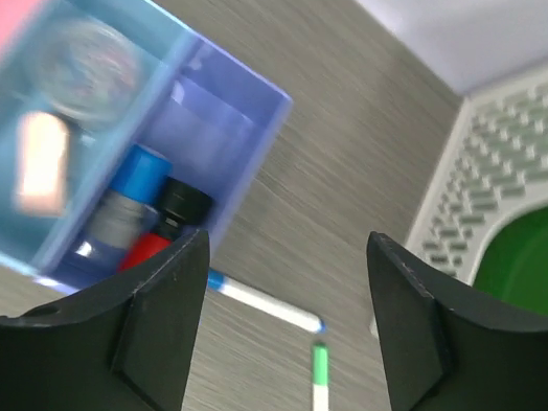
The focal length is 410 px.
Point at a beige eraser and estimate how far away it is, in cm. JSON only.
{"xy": [42, 133], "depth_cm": 24.0}
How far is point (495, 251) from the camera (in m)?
0.303
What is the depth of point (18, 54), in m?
0.226
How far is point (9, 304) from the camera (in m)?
0.264
